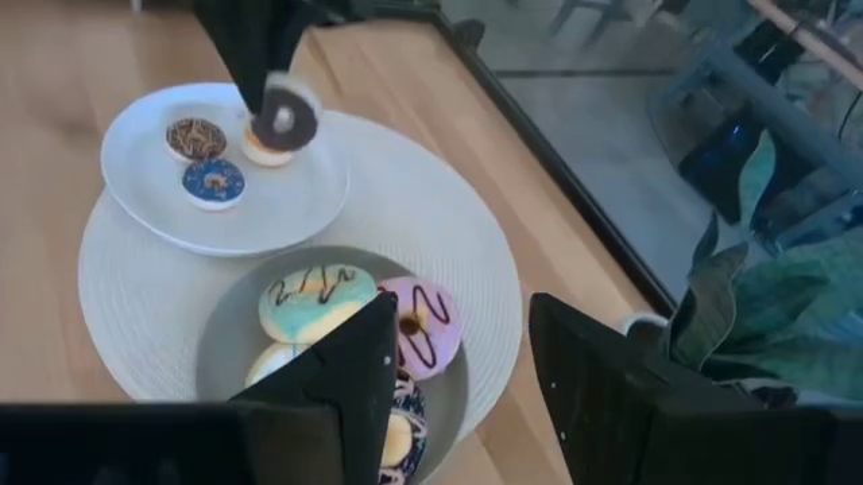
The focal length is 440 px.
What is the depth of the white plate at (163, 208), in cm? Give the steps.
True size ≈ 19.0 cm
Edge pixels: (116, 118), (322, 227)
Apparent size = sqrt((322 - 116)^2 + (227 - 118)^2) = 233 px
Distance from the camera = focal length * true size / apparent size = 440 * 19.0 / 233 = 35.9 cm
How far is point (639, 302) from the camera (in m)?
0.502
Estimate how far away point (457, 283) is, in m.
0.413
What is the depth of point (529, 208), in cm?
52.4
